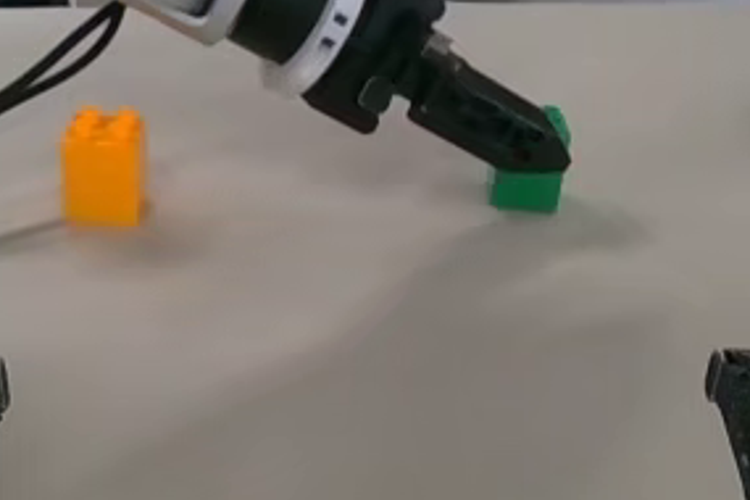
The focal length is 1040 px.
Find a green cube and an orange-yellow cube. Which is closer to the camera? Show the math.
Green cube: pixel (519, 193), depth: about 47.2 cm
Orange-yellow cube: pixel (103, 151), depth: about 42.1 cm
Compare the depths: 42.1 < 47.2
Closer to the camera: orange-yellow cube
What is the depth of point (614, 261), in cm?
44.7
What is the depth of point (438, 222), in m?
0.472
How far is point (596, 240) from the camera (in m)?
0.464
